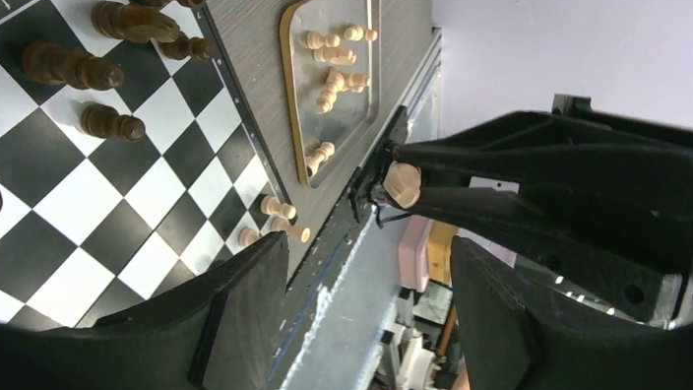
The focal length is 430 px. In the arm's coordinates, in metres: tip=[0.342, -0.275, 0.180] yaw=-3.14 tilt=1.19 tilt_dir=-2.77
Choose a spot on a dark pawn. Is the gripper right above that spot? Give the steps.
Dark pawn: pixel (105, 123)
Where the gripper would land: (79, 160)
Gap right in the image ≈ 0.011 m
Gap up in the image ≈ 0.017 m
Image right, in the arm's axes = (cos(yaw), sin(yaw)) = (cos(-3.14), sin(-3.14)) = (-1.000, -0.002)
Image up, in the arm's axes = (-sin(yaw), cos(yaw)) = (0.002, -1.000)
Move = gap right · image right + gap up · image up = 0.011 · (-1.000, -0.002) + 0.017 · (0.002, -1.000) = (-0.011, -0.017) m
New position = tip + move = (0.342, -0.275) + (-0.011, -0.017) = (0.331, -0.292) m
Distance to move = √((-0.011)² + (-0.017)²) = 0.02025 m
Lined up (within 0.02 m)? 0.02025 ≥ 0.02, so no
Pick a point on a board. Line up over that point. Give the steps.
Board: pixel (120, 217)
Where the gripper would land: (79, 160)
Gap right in the image ≈ 0.010 m
Gap up in the image ≈ -0.039 m
Image right, in the arm's axes = (cos(yaw), sin(yaw)) = (cos(-3.14), sin(-3.14)) = (-1.000, -0.002)
Image up, in the arm's axes = (-sin(yaw), cos(yaw)) = (0.002, -1.000)
Move = gap right · image right + gap up · image up = 0.010 · (-1.000, -0.002) + (-0.039) · (0.002, -1.000) = (-0.010, 0.039) m
New position = tip + move = (0.342, -0.275) + (-0.010, 0.039) = (0.332, -0.236) m
Distance to move = √((-0.010)² + 0.039²) = 0.040 m
Lined up before the move (within 0.02 m)? 0.040 ≥ 0.02, so no
